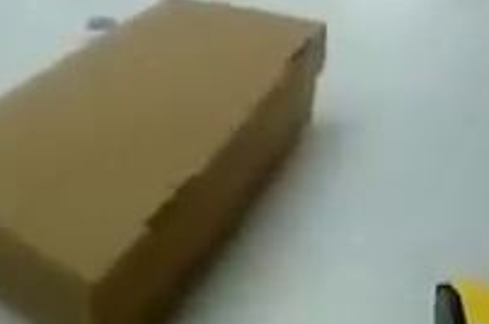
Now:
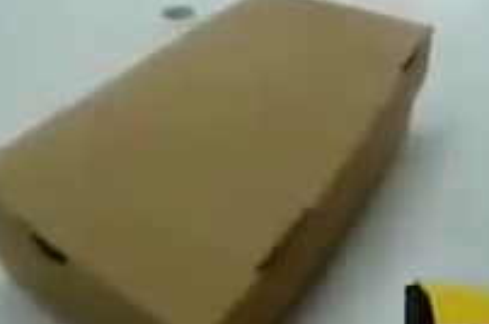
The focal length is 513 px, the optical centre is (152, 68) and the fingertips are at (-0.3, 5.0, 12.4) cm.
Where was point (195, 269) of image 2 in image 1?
[94, 224]
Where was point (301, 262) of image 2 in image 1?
[198, 226]
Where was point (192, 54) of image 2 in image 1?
[104, 54]
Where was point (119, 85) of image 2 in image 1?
[38, 82]
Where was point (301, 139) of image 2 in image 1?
[192, 118]
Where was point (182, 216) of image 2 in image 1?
[85, 184]
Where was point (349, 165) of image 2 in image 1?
[236, 141]
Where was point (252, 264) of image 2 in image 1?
[142, 219]
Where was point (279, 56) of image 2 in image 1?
[180, 52]
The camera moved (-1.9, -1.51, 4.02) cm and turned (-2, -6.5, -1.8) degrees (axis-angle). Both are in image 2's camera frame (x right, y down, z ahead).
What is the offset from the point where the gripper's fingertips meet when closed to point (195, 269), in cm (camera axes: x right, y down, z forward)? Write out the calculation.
Same point in image 1: (94, 224)
Lens distortion: too large to triangulate
Depth ≈ 18.8 cm
Right of the camera ≈ 1.7 cm
Down from the camera ≈ 7.8 cm
From the fingertips = (right, down, depth) − fingertips = (1.7, 7.8, 18.8) − (-0.3, 5.0, 12.4) = (2.0, 2.8, 6.4) cm
Between the fingers? no
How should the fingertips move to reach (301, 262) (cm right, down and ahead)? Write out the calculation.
Same point in image 1: (198, 226)
Lens distortion: too large to triangulate
Depth ≈ 22.9 cm
Right of the camera ≈ 7.2 cm
Down from the camera ≈ 9.4 cm
From the fingertips = (right, down, depth) − fingertips = (7.2, 9.4, 22.9) − (-0.3, 5.0, 12.4) = (7.5, 4.4, 10.5) cm
Between the fingers? no
